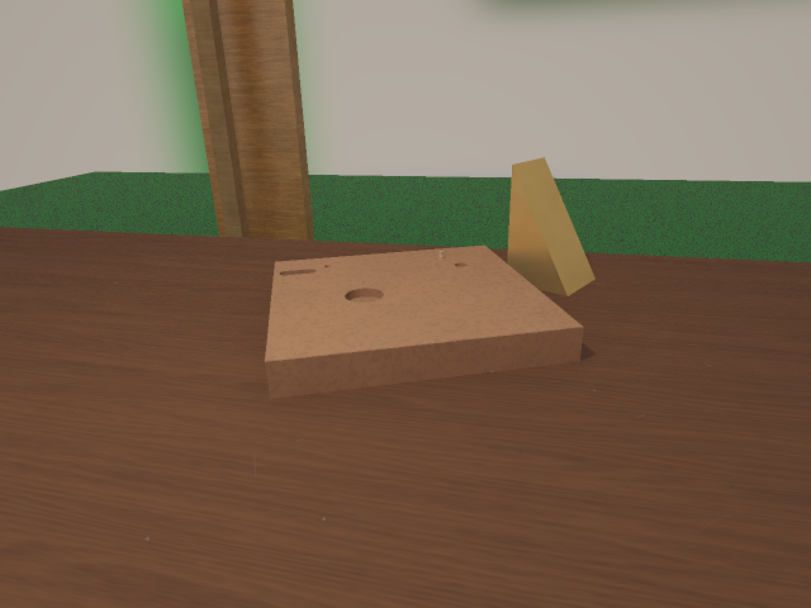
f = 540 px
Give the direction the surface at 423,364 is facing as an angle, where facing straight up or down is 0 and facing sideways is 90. 90°
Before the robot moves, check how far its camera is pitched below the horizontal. 22°
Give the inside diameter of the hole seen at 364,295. 3.1cm
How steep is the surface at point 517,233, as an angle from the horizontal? 90°
